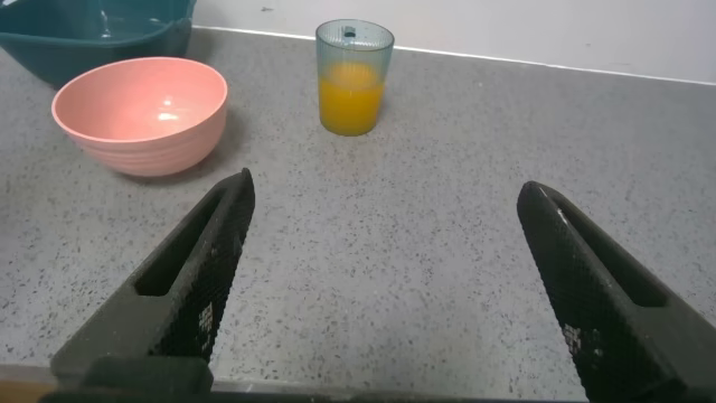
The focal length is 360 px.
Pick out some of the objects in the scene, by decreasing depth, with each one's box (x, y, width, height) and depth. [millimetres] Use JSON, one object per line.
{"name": "pink bowl", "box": [51, 57, 177, 119], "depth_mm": 402}
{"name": "teal plastic basin", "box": [0, 0, 196, 88], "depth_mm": 376}
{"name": "glass of orange juice", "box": [315, 19, 79, 116], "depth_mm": 362}

